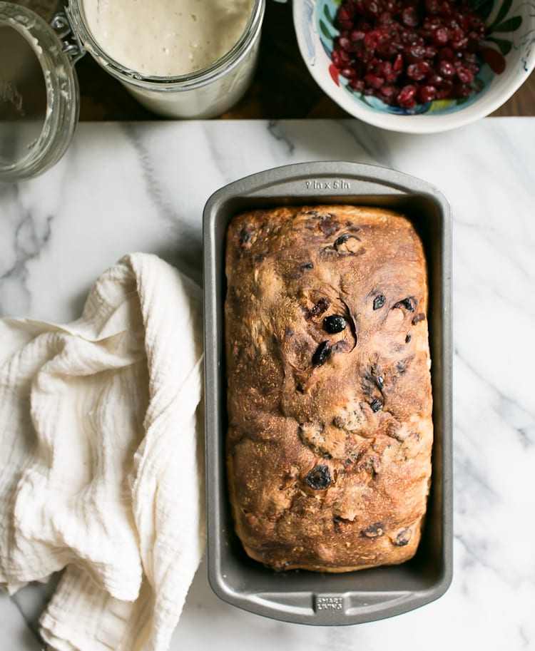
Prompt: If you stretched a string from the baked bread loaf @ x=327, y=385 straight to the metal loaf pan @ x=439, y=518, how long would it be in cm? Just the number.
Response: 10.5

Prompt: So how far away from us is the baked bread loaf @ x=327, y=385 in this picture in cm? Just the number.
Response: 59.7

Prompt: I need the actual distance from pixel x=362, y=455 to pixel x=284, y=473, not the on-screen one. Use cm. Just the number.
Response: 4.5

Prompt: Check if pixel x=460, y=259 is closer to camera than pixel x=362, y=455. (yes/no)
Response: No

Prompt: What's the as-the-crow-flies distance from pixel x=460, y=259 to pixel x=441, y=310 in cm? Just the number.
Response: 9.6

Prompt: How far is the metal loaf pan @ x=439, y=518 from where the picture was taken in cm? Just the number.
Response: 62.1

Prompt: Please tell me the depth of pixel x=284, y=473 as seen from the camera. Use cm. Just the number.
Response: 60.5

